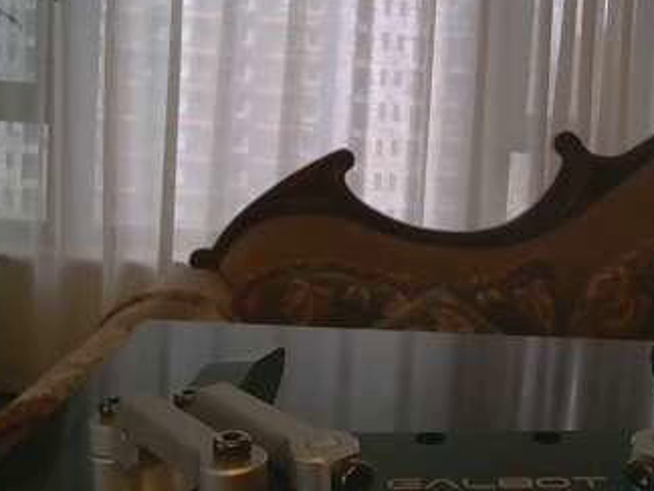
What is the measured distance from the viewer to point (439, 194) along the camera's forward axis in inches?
98.96

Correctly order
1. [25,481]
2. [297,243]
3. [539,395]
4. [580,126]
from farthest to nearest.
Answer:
[580,126] > [297,243] > [539,395] > [25,481]

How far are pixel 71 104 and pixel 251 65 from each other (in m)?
0.559

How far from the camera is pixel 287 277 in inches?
67.60

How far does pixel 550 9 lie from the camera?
2.420 metres

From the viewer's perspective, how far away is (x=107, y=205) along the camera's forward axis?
2542mm

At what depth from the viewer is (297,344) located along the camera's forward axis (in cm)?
63.3

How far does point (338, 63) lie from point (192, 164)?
547 mm

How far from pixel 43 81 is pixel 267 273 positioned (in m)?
1.222

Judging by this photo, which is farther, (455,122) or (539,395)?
(455,122)

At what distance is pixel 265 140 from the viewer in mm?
2502

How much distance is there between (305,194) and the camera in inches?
75.98

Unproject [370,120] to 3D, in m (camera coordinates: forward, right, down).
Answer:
(2.483, 0.138, -0.394)

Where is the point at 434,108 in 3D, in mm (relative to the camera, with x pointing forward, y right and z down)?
(2470, 341, -434)

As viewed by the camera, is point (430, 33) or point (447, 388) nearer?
point (447, 388)

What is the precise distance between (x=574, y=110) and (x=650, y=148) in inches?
24.75

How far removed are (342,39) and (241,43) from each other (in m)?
0.309

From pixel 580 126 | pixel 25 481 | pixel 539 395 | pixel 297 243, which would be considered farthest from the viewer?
pixel 580 126

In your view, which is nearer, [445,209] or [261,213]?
[261,213]

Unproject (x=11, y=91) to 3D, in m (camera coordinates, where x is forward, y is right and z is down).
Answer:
(2.543, -0.961, -0.476)

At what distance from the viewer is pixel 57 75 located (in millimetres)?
2509

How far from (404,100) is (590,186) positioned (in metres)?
0.758

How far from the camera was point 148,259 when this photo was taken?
2.569 metres
